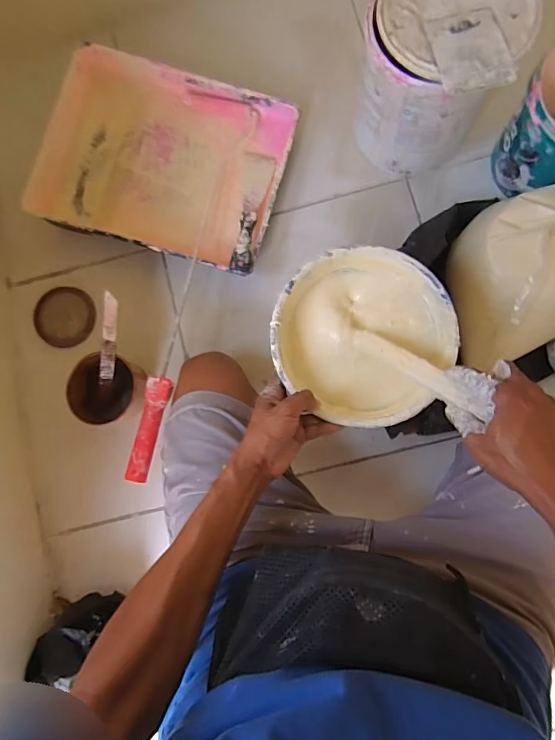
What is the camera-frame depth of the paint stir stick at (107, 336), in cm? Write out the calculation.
Edges: (110, 292), (105, 381)
Actual size across the view ≈ 12.3 cm
Size in the image = √((110 − 105)² + (381 − 292)²) = 89 px
Focal length ≈ 450 px
Distance from the camera = focal length × actual size ÷ size in the image = 450 × 12.3 ÷ 89 = 62.2 cm
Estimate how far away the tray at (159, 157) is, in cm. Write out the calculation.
Edges: (47, 125), (277, 195)
Actual size across the view ≈ 37.7 cm
Size in the image = √((277 − 47)² + (195 − 125)²) = 240 px
Distance from the camera = focal length × actual size ÷ size in the image = 450 × 37.7 ÷ 240 = 70.7 cm
